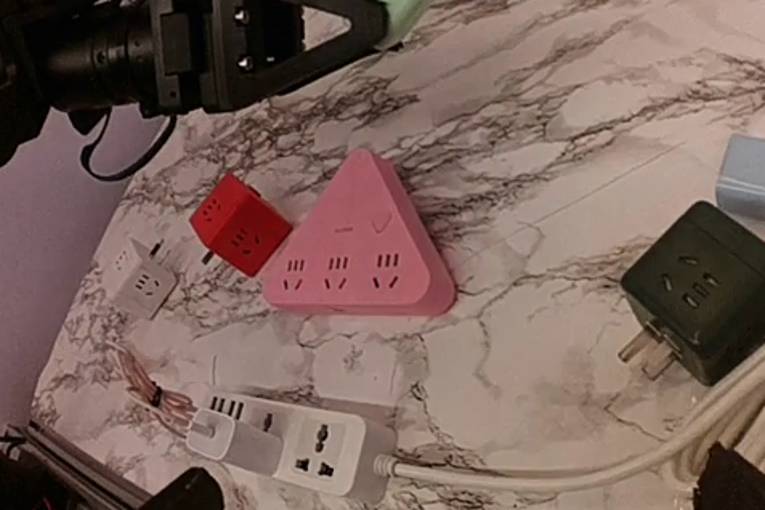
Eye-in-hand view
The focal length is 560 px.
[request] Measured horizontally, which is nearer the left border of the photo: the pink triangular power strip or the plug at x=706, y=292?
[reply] the pink triangular power strip
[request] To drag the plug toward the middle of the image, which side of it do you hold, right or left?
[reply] left
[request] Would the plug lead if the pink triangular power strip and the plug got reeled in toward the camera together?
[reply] yes
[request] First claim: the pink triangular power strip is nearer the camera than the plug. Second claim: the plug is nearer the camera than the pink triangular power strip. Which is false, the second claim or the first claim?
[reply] the first claim
